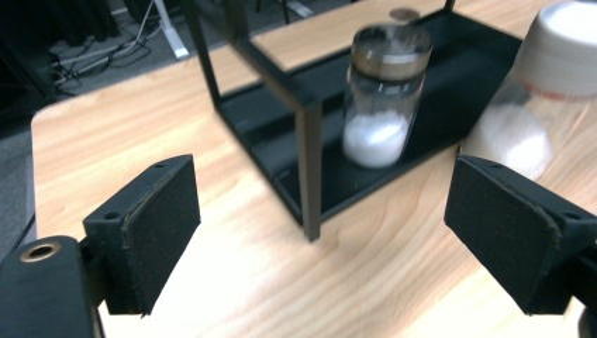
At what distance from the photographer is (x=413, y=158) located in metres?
0.29

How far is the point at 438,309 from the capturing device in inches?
8.04

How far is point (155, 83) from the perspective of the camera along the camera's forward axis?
401 mm

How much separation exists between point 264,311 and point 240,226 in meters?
0.07

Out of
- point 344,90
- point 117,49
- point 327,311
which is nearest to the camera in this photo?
point 327,311

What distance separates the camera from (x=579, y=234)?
6.4cm

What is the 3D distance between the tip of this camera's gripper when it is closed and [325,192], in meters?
0.16

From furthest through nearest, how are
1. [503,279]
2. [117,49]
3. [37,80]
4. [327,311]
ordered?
[117,49], [37,80], [327,311], [503,279]

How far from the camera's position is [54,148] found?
0.35m

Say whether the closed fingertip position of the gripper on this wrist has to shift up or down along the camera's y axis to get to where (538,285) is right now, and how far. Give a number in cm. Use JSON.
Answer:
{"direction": "down", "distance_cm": 1.9}

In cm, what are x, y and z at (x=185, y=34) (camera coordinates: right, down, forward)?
(-74.6, -88.9, 200.2)

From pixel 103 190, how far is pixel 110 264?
274mm

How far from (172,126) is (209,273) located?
18.6 centimetres

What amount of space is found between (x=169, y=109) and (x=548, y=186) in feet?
1.30

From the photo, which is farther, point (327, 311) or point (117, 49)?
point (117, 49)

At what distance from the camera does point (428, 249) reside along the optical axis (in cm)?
23.2

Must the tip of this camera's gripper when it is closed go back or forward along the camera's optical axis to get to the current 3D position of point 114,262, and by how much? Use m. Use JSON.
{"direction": "back", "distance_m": 0.047}

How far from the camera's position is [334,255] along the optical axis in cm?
23.1

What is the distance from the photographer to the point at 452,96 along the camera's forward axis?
345 millimetres

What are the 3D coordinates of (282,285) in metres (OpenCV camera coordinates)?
(-0.011, 0.082, 0.217)

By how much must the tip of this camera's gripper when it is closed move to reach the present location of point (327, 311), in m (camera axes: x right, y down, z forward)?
(0.010, 0.088, 0.091)

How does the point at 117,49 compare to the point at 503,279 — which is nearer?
the point at 503,279

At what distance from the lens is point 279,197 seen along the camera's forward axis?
270 millimetres

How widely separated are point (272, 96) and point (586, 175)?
1.051ft

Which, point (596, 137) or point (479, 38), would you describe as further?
point (479, 38)

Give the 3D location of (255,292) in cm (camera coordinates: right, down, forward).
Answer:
(-3.0, 8.7, 21.5)

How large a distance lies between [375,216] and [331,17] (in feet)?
1.30
